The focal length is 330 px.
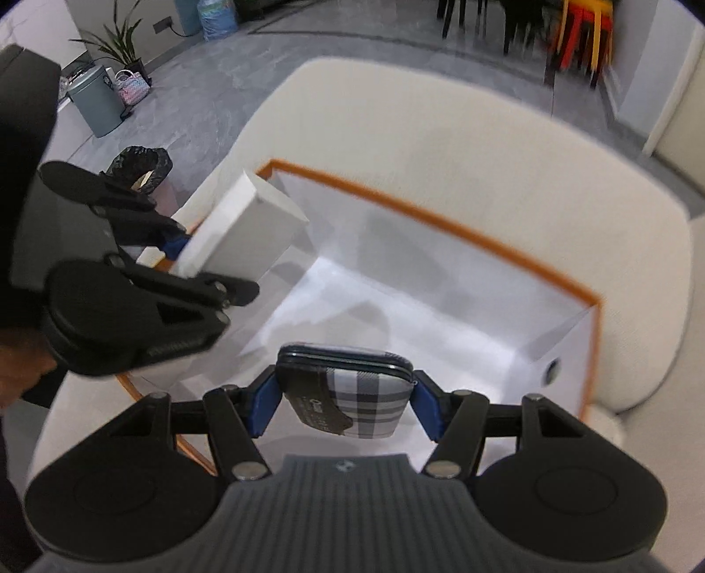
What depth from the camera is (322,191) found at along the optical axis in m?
0.257

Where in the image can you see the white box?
[246,229]

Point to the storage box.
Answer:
(440, 221)

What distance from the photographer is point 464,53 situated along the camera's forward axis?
1.343 metres

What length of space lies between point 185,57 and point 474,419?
2624 millimetres

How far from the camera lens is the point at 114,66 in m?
1.282

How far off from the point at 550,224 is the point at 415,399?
0.235 metres

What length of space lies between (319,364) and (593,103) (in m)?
1.976

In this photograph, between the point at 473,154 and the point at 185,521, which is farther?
the point at 473,154

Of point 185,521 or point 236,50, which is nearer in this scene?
point 185,521

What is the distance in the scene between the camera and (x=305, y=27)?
5.350 ft

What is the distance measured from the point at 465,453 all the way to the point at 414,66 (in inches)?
65.31

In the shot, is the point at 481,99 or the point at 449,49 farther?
the point at 449,49

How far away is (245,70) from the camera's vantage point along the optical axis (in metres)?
1.345

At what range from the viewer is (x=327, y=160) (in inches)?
12.27

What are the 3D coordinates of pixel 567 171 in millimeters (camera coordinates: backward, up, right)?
(-265, 130, 217)

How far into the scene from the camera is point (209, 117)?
1.150 metres

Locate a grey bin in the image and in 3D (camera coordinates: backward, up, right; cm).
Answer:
(99, 105), at (-116.5, 105.6, -137.3)

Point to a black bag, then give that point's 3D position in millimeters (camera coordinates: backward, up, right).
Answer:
(141, 165), at (-752, 386, -603)

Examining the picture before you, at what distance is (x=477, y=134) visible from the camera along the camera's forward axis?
0.289 m

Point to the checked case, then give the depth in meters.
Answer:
[353,397], 0.117 meters

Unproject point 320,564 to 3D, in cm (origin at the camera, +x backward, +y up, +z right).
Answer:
(-3.5, -3.6, -0.4)
